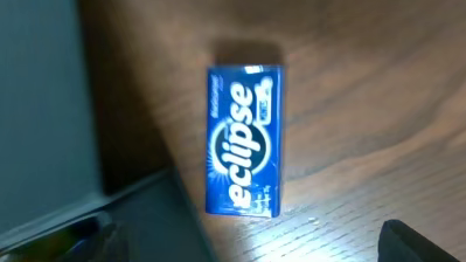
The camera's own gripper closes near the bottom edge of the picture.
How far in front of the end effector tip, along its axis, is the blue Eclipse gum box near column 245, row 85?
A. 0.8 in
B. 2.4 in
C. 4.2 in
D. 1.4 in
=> C
